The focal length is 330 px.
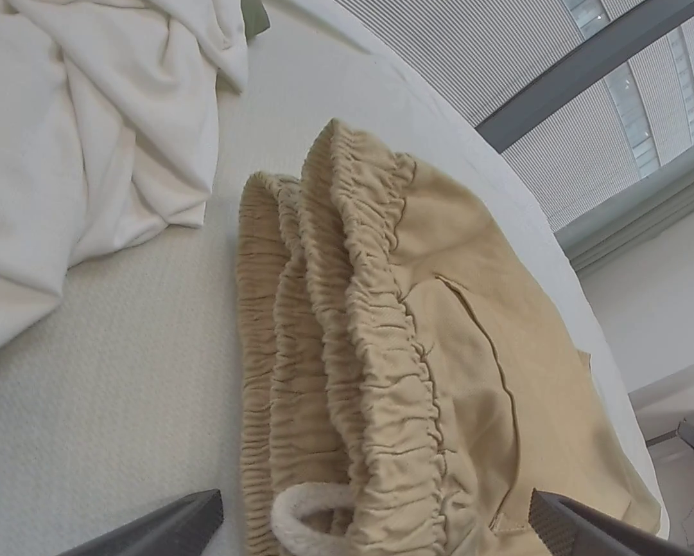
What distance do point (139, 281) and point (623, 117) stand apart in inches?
71.52

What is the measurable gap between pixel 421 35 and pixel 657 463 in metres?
2.58

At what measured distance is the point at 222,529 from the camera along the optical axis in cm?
7.1

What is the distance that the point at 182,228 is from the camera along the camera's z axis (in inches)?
4.64

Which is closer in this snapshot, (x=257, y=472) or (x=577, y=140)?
(x=257, y=472)

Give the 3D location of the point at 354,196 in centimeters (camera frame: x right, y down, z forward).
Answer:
(0.2, -2.4, 9.8)

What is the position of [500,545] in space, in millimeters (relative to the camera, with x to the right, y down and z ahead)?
(60, 102, 95)

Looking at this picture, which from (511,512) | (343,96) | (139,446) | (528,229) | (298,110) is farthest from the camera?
(528,229)

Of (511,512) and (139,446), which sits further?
(511,512)

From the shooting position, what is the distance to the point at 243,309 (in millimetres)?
107

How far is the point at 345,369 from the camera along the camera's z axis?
0.08 m

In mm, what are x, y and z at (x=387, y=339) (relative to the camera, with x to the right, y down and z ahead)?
(10, 15, 78)

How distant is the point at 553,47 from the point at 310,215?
1.53 m

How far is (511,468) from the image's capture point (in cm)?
9.6

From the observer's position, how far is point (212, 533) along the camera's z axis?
0.225 ft

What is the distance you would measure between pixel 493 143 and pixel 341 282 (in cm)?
143.3

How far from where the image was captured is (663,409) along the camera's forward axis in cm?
143.2

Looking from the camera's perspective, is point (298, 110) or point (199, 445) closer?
point (199, 445)

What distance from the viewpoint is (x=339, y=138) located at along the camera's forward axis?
10.3 centimetres

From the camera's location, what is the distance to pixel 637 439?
57.5 centimetres

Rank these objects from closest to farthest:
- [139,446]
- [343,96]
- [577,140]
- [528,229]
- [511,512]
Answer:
1. [139,446]
2. [511,512]
3. [343,96]
4. [528,229]
5. [577,140]

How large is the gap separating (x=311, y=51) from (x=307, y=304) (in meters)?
0.35

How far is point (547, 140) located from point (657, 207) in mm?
780
